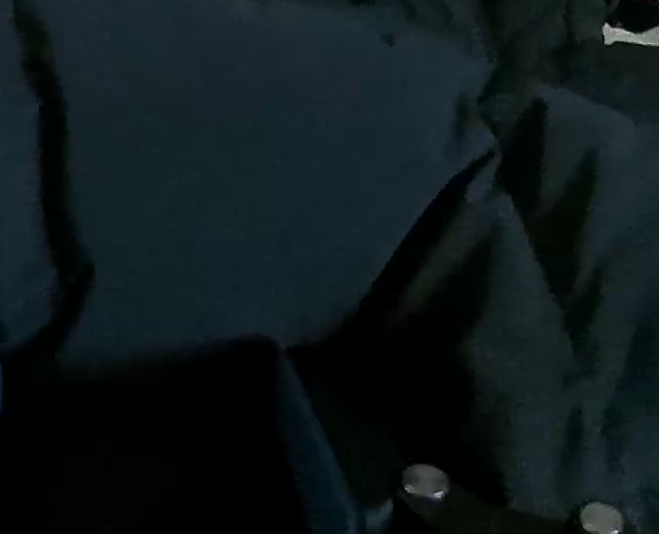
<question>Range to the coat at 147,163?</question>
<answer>10.5 cm</answer>
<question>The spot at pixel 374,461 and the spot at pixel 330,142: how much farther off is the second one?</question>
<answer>3.1 cm</answer>
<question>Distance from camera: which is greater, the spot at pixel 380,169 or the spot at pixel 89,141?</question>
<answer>The spot at pixel 380,169</answer>
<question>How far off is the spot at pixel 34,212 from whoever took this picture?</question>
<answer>9.9 cm</answer>
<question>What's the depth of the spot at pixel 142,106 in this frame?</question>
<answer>10.5 cm</answer>
